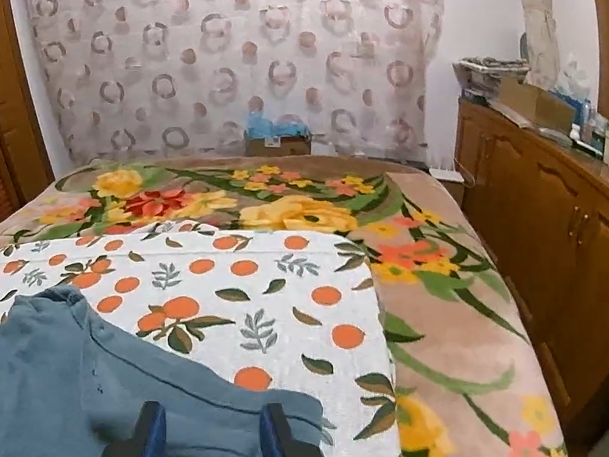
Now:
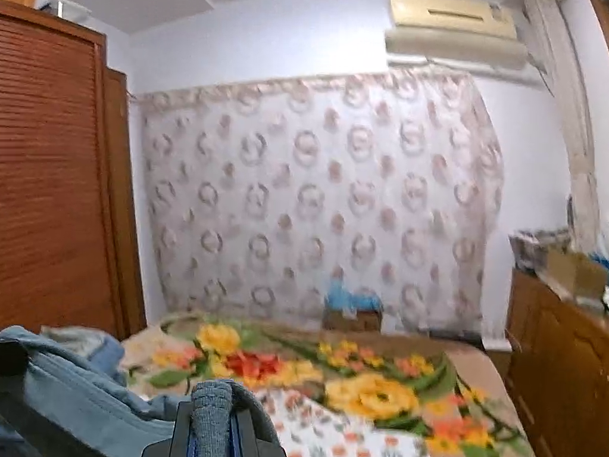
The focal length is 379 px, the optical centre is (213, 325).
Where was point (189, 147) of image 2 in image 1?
[76, 3]
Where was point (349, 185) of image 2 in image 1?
[260, 11]
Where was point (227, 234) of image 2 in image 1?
[127, 80]
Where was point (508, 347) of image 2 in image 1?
[460, 179]
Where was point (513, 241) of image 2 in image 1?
[458, 68]
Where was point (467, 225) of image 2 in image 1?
[401, 49]
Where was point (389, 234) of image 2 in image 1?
[310, 59]
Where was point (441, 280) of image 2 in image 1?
[376, 105]
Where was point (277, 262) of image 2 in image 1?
[185, 99]
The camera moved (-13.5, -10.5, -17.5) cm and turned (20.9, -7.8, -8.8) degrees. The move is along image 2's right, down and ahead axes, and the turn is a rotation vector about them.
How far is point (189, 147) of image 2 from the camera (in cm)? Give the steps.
Match in image 1: (76, 3)
Lens distortion: too large to triangulate
Estimated depth ≈ 223.5 cm
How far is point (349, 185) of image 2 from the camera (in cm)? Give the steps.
Match in image 1: (260, 11)
Lens distortion: too large to triangulate
Estimated depth ≈ 193.4 cm
